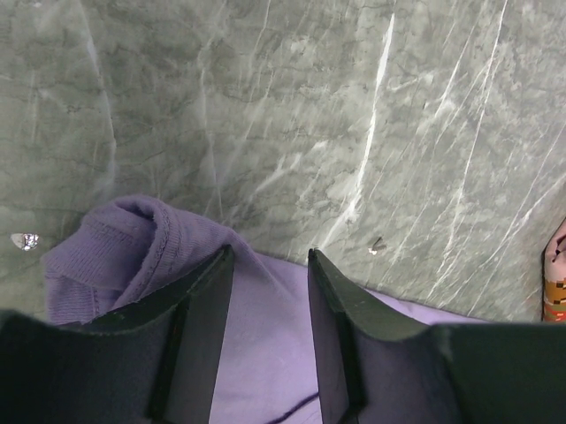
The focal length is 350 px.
1. Check whether the lavender cloth at [136, 243] lies right of the TCP.
No.
2. Find the distance between the lavender cloth at [136, 243] and the camera.
11.2 centimetres.
